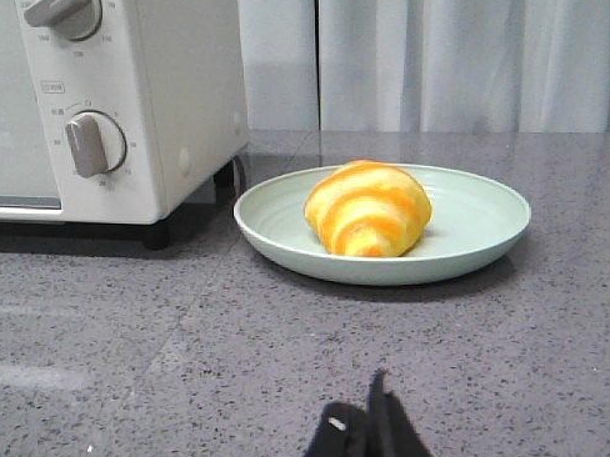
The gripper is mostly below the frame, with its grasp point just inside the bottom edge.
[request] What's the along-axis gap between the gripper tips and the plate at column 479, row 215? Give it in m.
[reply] about 0.336 meters
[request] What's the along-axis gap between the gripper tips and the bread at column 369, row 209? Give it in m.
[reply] about 0.266 meters
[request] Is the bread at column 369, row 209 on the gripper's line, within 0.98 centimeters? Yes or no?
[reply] no
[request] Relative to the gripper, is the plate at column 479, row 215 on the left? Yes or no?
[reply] no
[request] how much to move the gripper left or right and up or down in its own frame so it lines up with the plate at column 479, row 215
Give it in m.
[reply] 0.086 meters to the right and 0.042 meters down
